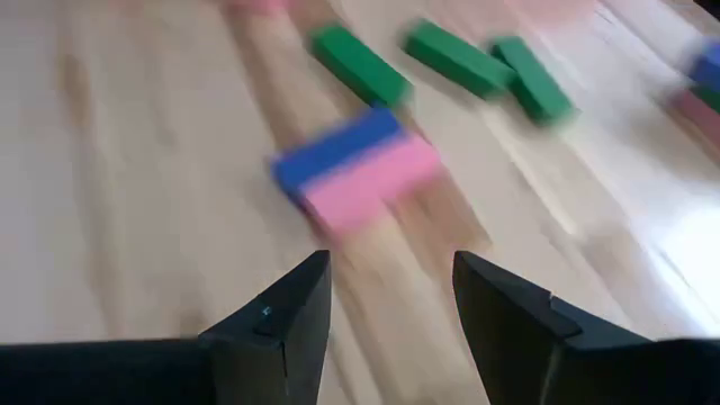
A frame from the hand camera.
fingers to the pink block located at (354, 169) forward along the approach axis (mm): 89
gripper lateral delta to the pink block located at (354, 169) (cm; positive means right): -1.8
